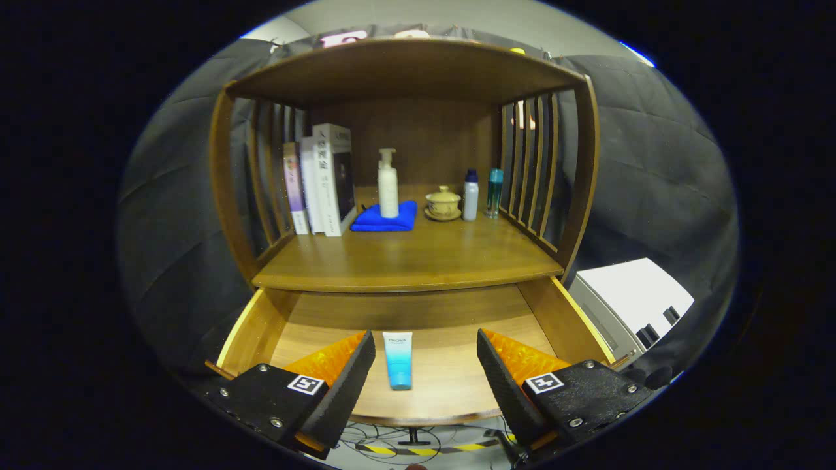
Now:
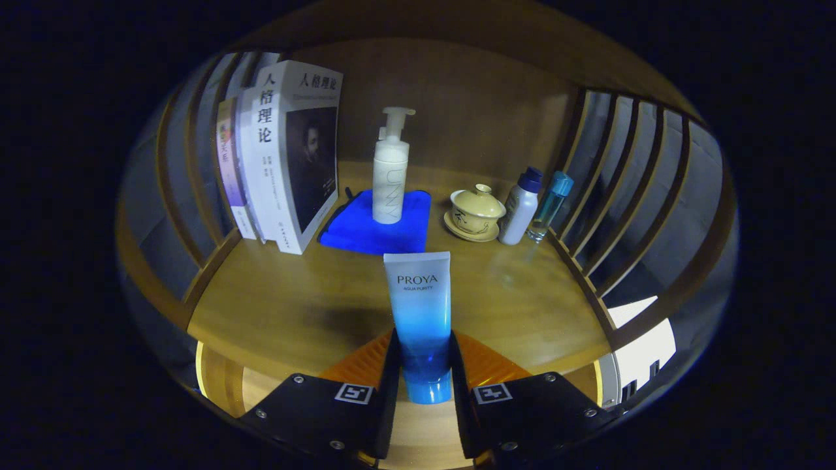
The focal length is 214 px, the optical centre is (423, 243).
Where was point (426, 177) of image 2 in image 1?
[412, 191]
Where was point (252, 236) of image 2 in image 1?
[305, 232]
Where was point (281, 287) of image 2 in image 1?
[331, 249]
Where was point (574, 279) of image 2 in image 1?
[520, 231]
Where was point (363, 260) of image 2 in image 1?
[378, 236]
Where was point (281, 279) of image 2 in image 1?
[329, 246]
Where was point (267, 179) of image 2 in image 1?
[324, 189]
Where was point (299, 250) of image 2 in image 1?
[339, 234]
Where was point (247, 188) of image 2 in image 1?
[307, 198]
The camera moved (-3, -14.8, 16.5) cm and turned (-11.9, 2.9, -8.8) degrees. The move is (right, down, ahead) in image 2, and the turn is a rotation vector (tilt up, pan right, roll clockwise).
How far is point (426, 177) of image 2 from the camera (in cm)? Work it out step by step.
Match in image 1: (412, 191)
Lens distortion: too large to triangulate
Depth by eye ≈ 35.8 cm
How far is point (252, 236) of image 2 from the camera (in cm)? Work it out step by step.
Match in image 1: (305, 232)
Lens distortion: too large to triangulate
Depth by eye ≈ 23.5 cm
